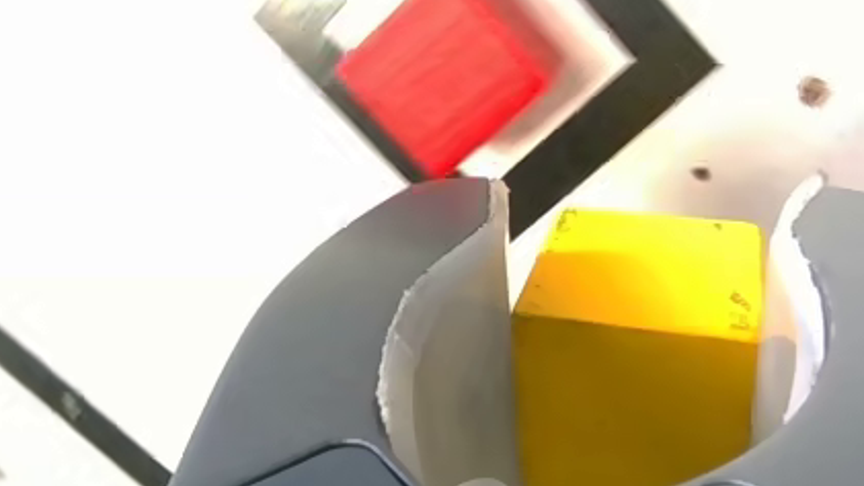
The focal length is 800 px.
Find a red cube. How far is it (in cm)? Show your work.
Pixel: (458, 60)
Edges: (400, 7), (506, 124)
Apparent size = sqrt((506 - 400)^2 + (124 - 7)^2) = 158 px
Actual size ≈ 3.9 cm
Distance = focal length * actual size / apparent size = 800 * 3.9 / 158 = 19.7 cm
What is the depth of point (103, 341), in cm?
31.0
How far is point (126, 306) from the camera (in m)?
0.301
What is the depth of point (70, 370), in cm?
31.9
